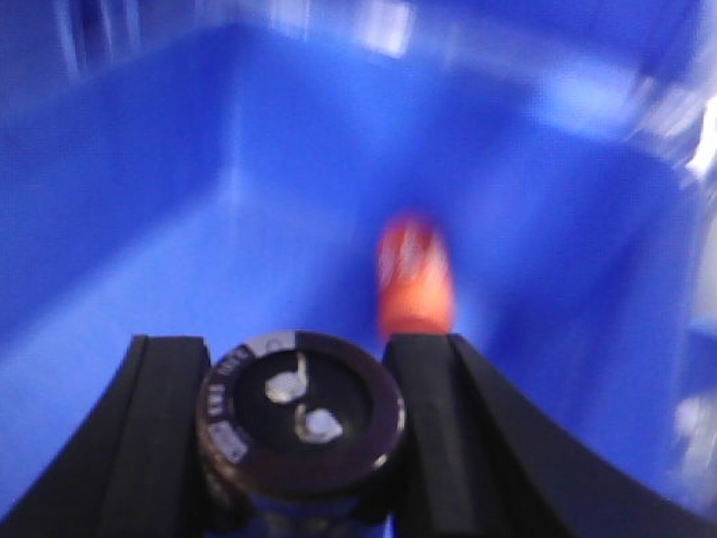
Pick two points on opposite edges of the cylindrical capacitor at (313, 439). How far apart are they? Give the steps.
Real span: about 2.5 cm
Edges: (198, 439), (400, 439)
Apparent span = 400 - 198 = 202 px
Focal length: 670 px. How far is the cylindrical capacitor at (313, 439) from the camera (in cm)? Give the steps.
Depth = focal length * real span / apparent span = 670 * 2.5 / 202 = 8.3 cm
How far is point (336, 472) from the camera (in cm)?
7.9
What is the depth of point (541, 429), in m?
0.082
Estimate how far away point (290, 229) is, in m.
0.467
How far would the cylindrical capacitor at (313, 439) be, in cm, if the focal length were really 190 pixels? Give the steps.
Depth = focal length * real span / apparent span = 190 * 2.5 / 202 = 2.4 cm
